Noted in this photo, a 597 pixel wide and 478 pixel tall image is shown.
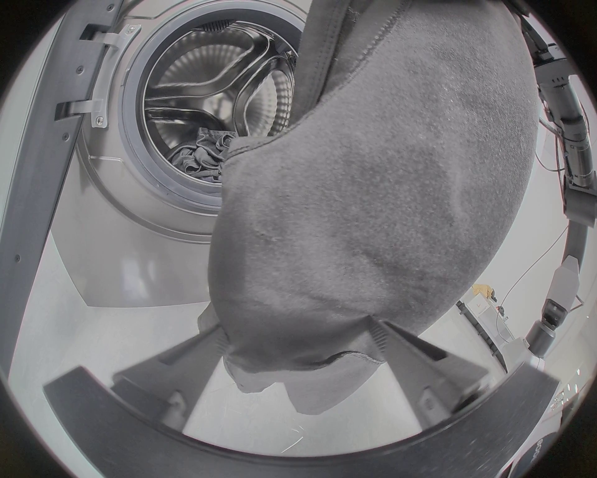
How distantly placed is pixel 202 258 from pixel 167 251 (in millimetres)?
71

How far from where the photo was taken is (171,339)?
28.1 centimetres

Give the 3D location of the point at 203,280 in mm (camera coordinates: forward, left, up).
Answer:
(336, 223, -97)

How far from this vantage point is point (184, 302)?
0.35 m

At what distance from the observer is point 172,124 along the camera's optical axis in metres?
0.31

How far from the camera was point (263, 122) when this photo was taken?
438 millimetres

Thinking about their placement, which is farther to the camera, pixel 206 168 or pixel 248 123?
pixel 248 123

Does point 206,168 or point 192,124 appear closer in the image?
point 206,168

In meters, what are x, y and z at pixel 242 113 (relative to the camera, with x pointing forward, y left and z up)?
(0.383, 0.166, 0.366)

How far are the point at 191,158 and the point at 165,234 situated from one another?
0.16m

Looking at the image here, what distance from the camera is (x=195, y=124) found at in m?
0.34

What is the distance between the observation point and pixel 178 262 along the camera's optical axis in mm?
270

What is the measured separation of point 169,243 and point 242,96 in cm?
42.9

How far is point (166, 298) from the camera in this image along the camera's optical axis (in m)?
0.31

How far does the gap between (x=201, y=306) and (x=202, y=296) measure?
42mm

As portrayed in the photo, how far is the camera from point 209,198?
0.787ft

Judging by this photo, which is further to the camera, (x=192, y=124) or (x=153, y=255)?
(x=192, y=124)
